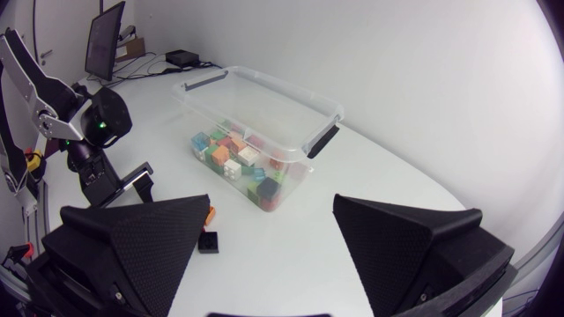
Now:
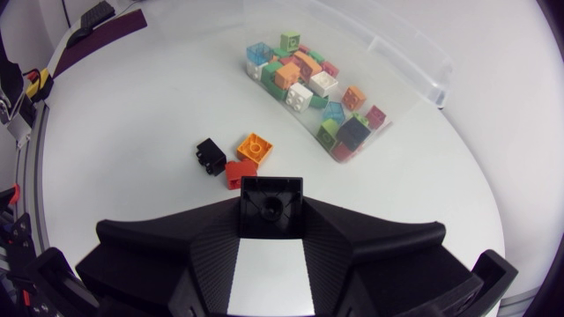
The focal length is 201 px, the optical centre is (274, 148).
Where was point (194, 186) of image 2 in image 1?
hidden
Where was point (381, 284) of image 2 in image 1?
on the gripper
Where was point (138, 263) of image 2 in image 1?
on the gripper
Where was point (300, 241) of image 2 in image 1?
[242, 270]
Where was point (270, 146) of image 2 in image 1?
[212, 209]
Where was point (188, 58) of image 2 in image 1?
[152, 148]
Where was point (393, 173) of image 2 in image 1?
[319, 210]
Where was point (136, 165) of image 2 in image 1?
hidden
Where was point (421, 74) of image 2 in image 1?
[276, 146]
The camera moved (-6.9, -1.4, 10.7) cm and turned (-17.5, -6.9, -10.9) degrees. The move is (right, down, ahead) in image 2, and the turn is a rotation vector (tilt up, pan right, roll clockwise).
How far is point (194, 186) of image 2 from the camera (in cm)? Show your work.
Same point in image 1: hidden, so can't triangulate
Estimated depth ≈ 22.1 cm
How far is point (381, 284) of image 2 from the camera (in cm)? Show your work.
Same point in image 1: it moves with the camera, so can't triangulate
Estimated depth ≈ 2.9 cm
